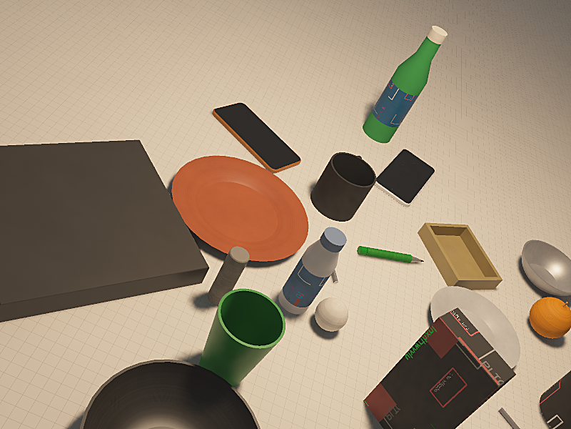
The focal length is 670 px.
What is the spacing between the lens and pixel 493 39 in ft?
6.318

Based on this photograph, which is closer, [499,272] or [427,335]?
[427,335]

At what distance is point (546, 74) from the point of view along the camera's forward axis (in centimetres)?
189.5

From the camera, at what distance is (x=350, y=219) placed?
1.060m

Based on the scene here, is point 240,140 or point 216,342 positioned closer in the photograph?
point 216,342

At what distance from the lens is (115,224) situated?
81.6 cm

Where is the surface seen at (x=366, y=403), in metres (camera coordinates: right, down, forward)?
(0.099, 0.230, 0.814)

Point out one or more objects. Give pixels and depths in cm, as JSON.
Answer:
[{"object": "box", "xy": [440, 378], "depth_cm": 72.2}, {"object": "plate", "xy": [240, 207], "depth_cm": 97.3}, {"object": "phone", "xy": [404, 177], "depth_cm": 119.9}, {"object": "ball", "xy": [331, 314], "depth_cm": 84.8}]

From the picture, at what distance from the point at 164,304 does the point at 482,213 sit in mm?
679

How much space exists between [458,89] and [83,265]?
1.107 m

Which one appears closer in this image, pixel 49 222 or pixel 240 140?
pixel 49 222

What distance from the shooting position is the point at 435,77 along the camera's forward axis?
5.177 feet

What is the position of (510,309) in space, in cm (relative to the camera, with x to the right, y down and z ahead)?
(35.9, 15.1, 106.6)

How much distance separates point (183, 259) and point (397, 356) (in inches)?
12.40

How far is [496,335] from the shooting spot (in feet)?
3.270

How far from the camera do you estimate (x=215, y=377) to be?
2.310 feet

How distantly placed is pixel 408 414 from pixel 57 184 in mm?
502

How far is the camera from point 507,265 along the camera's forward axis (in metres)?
1.148
